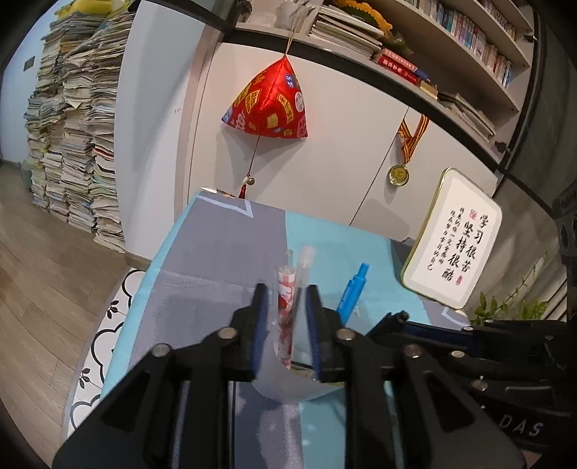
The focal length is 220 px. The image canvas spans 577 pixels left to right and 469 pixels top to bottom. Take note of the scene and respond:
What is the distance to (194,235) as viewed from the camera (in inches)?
11.75

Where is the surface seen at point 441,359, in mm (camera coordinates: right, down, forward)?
(72, 59, 74)

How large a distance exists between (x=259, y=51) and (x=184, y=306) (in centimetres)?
54.3

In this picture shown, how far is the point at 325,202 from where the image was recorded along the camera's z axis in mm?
646

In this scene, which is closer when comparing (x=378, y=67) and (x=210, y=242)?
(x=210, y=242)

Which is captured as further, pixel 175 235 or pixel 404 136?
pixel 404 136

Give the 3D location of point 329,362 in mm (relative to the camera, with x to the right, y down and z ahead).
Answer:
(14, 43, 66)

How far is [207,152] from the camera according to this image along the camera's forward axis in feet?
1.800

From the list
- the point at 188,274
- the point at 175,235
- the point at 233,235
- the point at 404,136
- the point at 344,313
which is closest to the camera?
the point at 344,313

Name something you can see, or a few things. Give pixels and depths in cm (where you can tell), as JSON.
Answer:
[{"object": "clear pen", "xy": [302, 278]}, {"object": "blue pen", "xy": [352, 296], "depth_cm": 15.1}, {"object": "red-and-white patterned pen", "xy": [285, 307], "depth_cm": 11.3}]

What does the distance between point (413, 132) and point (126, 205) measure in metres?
0.897

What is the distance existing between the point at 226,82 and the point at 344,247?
472mm

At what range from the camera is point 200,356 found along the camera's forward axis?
63 mm

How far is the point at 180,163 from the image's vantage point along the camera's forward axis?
533 mm

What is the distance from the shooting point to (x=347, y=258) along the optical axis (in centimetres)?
37.3

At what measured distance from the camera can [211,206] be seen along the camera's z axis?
0.362 metres

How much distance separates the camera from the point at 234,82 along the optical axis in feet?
1.419

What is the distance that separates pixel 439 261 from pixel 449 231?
5.9 centimetres
